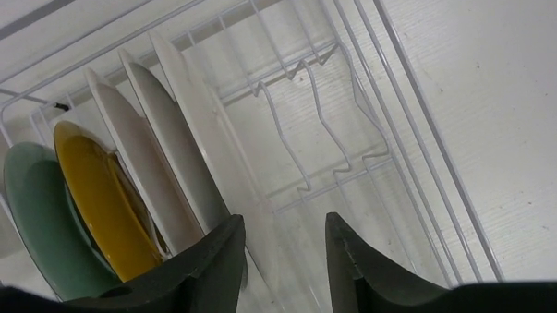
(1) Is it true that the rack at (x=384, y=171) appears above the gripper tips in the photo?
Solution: yes
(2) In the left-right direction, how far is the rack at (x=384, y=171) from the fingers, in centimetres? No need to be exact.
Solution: 8 centimetres right
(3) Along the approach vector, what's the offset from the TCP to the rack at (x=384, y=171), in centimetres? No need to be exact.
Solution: 13 centimetres
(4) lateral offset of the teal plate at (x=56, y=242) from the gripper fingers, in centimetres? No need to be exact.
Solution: 13 centimetres left
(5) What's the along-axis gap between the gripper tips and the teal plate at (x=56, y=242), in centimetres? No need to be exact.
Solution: 2 centimetres
